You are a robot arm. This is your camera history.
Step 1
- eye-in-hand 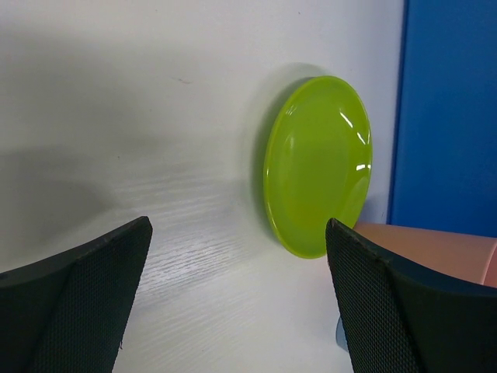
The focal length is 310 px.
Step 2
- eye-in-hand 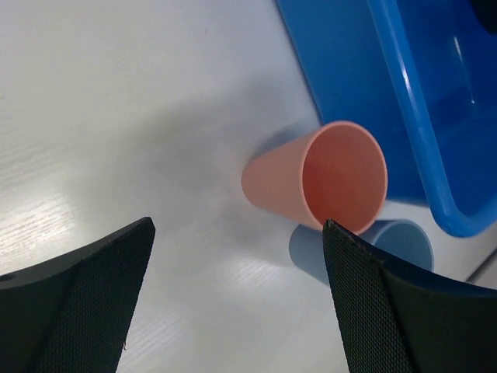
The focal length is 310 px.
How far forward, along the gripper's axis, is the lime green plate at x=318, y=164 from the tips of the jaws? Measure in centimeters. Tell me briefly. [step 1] 10.1 cm ahead.
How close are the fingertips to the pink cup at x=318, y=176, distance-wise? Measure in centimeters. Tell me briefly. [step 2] Close to 15.8 cm.
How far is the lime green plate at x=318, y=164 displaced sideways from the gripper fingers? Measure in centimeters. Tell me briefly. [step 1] Close to 6.5 cm to the right.
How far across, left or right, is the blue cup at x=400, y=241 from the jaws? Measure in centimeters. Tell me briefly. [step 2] 14.6 cm to the right to line up with the blue cup at x=400, y=241.
